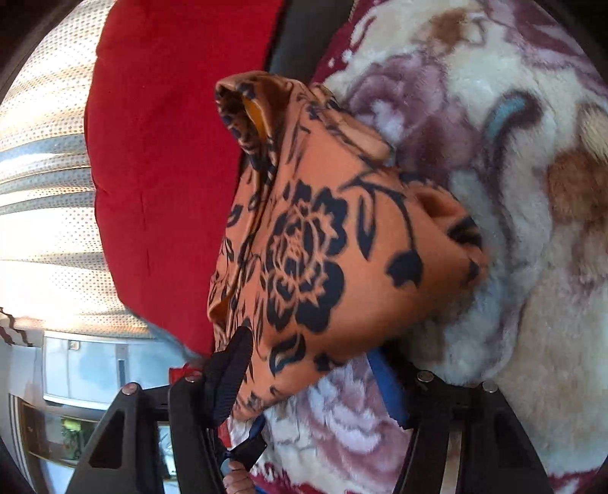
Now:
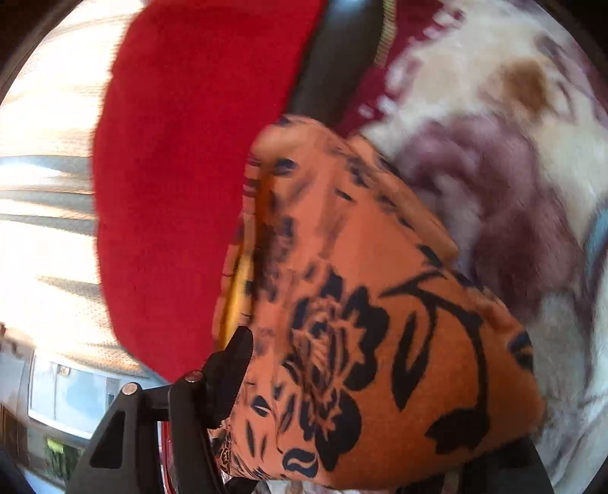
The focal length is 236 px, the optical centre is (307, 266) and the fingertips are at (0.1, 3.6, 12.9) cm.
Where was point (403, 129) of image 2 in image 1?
[355, 73]
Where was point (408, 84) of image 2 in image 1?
[365, 37]
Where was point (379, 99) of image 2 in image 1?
[345, 53]
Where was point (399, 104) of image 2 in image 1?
[357, 54]
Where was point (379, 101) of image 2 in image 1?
[344, 54]
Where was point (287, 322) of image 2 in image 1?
[269, 235]
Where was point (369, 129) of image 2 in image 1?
[334, 76]
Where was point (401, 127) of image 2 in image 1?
[354, 72]
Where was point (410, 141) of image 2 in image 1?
[358, 81]
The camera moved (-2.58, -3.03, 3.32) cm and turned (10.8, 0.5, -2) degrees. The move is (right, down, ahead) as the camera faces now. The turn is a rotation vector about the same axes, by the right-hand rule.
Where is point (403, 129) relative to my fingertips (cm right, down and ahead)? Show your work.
Match in image 1: (355, 73)
Lens distortion: significant, but it mostly cancels in the depth
With the camera's turn undone = (355, 73) rotated by (-10.8, -0.5, 2) degrees = (352, 140)
Parallax in x = 352 - 403 = -51 px
Pixels from centre = 352 - 307 = 45 px
Depth = (focal length · move right - pixels from centre · move ahead) / parallax = (236 · (-2.58) - 45 · 3.32) / (-51) = (-608.88 - 149.4) / (-51) = -758.28 / (-51) = 14.9 cm
Right of the camera ≈ 7.5 cm
Down from the camera ≈ -10.6 cm
Offset = (right, down, depth) - fingertips = (7.5, -10.6, 14.9) - (0.1, 3.6, 12.9) = (7.4, -14.2, 2.0) cm
Is that point where the fingertips would close? no
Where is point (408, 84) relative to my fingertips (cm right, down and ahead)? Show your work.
Match in image 1: (365, 37)
Lens distortion: too large to triangulate
Depth ≈ 13.8 cm
Right of the camera ≈ 8.4 cm
Down from the camera ≈ -15.2 cm
Offset = (right, down, depth) - fingertips = (8.4, -15.2, 13.8) - (0.1, 3.6, 12.9) = (8.3, -18.8, 0.9) cm
Is that point where the fingertips would close? no
